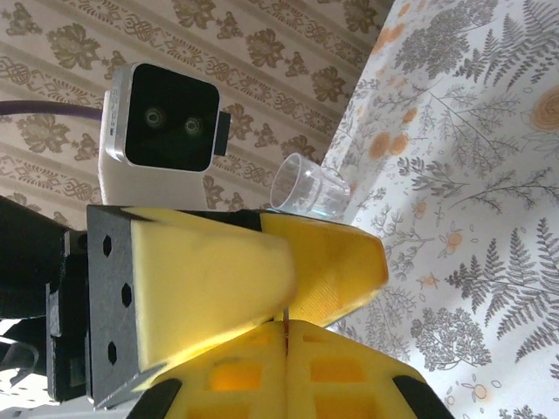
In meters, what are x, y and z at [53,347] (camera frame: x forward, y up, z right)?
(0.115, -0.047, -0.078)

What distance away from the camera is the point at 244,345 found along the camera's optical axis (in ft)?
0.251

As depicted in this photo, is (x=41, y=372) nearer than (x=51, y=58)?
Yes

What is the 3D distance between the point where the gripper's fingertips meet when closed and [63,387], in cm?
8.3

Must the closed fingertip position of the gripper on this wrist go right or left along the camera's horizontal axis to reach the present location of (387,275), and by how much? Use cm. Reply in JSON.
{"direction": "right", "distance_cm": 3.4}

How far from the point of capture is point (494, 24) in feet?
1.148

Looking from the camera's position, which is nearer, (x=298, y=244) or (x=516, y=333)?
(x=298, y=244)

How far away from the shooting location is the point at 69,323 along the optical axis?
0.375 ft

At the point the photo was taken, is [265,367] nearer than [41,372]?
Yes

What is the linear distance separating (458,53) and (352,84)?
30.0 cm

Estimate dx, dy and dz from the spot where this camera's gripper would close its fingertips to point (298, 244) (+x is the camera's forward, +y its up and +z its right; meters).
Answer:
(0.034, 0.022, 0.005)

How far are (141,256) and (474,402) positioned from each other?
270 mm

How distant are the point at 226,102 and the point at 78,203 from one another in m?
0.308

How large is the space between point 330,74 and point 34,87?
496 millimetres

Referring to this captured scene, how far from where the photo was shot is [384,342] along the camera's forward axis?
33.5 cm

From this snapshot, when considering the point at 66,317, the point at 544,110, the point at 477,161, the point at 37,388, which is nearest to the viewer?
the point at 66,317

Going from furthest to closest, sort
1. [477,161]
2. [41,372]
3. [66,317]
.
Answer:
[477,161] > [41,372] > [66,317]

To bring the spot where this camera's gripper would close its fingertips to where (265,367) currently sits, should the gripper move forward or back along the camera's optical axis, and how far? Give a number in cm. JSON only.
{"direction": "back", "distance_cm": 2.4}

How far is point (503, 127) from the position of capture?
299 mm

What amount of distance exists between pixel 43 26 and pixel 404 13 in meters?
0.548

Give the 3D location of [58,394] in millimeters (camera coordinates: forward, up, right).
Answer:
(113, -62, -75)

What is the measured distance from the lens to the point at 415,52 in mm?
461

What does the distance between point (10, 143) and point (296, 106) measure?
1.561 ft

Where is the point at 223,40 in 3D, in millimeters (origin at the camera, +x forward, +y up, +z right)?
(581, 289, -101)

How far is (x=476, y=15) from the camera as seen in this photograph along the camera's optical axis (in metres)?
0.378

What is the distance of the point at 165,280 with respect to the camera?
76 millimetres

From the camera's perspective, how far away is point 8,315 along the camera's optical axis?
0.163m
